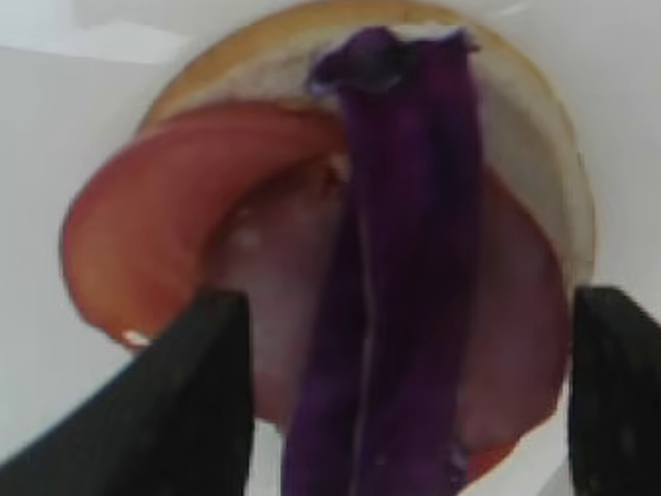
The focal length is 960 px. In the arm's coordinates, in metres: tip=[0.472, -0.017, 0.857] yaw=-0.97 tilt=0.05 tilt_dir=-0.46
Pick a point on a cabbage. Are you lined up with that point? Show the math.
Cabbage: pixel (395, 298)
Spot straight below the gripper: (405, 278)
Gap right in the image: about -0.002 m
Gap up in the image: about -0.002 m
Image right, in the arm's axes = (cos(yaw), sin(yaw)) = (cos(-0.97), sin(-0.97)) = (0.565, -0.825)
Image up, in the arm's axes = (-sin(yaw), cos(yaw)) = (0.825, 0.565)
Move = gap right * image right + gap up * image up = -0.002 * (0.565, -0.825) + (-0.002) * (0.825, 0.565) = (-0.003, 0.001) m
Goal = tip + move = (0.472, -0.017) + (-0.003, 0.001) = (0.469, -0.016) m
Length of the move = sqrt((-0.003)^2 + 0.001^2) = 0.003 m
Lined up (within 0.02 m)? 0.003 < 0.02, so yes
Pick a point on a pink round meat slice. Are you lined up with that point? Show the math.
Pink round meat slice: pixel (514, 322)
Spot straight below the gripper: (405, 278)
Gap right in the image: about 0.019 m
Gap up in the image: about -0.015 m
Image right, in the arm's axes = (cos(yaw), sin(yaw)) = (cos(-0.97), sin(-0.97)) = (0.565, -0.825)
Image up, in the arm's axes = (-sin(yaw), cos(yaw)) = (0.825, 0.565)
Move = gap right * image right + gap up * image up = 0.019 * (0.565, -0.825) + (-0.015) * (0.825, 0.565) = (-0.002, -0.024) m
Goal = tip + move = (0.472, -0.017) + (-0.002, -0.024) = (0.470, -0.041) m
Length of the move = sqrt((-0.002)^2 + (-0.024)^2) = 0.024 m
Lined up (within 0.02 m)? 0.024 >= 0.02, so no
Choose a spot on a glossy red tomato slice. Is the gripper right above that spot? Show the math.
Glossy red tomato slice: pixel (159, 232)
Spot straight below the gripper: (405, 278)
Gap right in the image: about -0.041 m
Gap up in the image: about -0.003 m
Image right, in the arm's axes = (cos(yaw), sin(yaw)) = (cos(-0.97), sin(-0.97)) = (0.565, -0.825)
Image up, in the arm's axes = (-sin(yaw), cos(yaw)) = (0.825, 0.565)
Move = gap right * image right + gap up * image up = -0.041 * (0.565, -0.825) + (-0.003) * (0.825, 0.565) = (-0.026, 0.032) m
Goal = tip + move = (0.472, -0.017) + (-0.026, 0.032) = (0.446, 0.015) m
Length of the move = sqrt((-0.026)^2 + 0.032^2) = 0.041 m
Lined up (within 0.02 m)? 0.041 >= 0.02, so no
